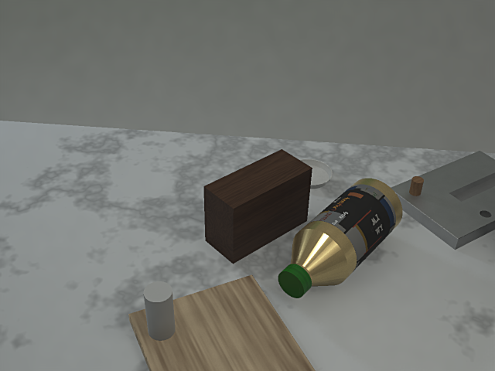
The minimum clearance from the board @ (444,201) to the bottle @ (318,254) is 4.3 cm.
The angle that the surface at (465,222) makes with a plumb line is 90°.
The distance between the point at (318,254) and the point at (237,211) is 9.0 cm.
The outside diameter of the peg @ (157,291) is 2.5 cm.
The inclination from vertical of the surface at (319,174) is 90°.
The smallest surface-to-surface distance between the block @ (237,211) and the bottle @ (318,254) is 2.9 cm.
